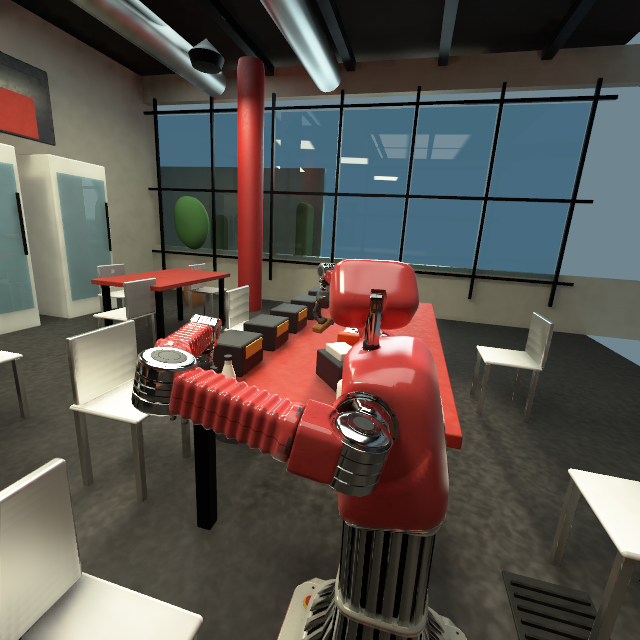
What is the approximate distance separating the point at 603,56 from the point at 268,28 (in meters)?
4.623

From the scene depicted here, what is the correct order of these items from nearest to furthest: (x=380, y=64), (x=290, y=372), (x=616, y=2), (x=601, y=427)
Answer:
1. (x=290, y=372)
2. (x=601, y=427)
3. (x=616, y=2)
4. (x=380, y=64)

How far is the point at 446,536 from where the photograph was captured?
1.631 metres

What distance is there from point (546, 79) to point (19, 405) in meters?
7.113

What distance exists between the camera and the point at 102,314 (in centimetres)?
337.7

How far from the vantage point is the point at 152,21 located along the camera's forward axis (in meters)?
4.228

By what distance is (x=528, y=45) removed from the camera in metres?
4.943

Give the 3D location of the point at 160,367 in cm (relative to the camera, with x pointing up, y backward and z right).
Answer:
(-7.8, -56.8, -26.1)

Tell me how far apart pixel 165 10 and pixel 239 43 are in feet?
3.219

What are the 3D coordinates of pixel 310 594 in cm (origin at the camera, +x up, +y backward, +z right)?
(-87.1, -110.1, -3.0)

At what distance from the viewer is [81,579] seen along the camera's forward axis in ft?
2.909

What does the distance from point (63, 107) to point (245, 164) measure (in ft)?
9.375

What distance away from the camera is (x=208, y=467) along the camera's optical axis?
1.508 meters

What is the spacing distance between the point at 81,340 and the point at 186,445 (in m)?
0.827

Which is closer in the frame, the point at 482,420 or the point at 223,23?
the point at 482,420

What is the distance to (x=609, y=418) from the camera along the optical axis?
2.851m

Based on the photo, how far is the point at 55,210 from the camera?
442.3 centimetres

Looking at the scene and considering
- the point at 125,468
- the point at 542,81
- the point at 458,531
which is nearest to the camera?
the point at 458,531

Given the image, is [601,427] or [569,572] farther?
[601,427]

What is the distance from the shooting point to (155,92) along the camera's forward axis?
256.36 inches

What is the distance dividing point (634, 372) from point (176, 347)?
5093 mm

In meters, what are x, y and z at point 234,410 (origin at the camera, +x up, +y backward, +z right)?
(-0.143, -0.548, -0.135)

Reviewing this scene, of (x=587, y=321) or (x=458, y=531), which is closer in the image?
(x=458, y=531)
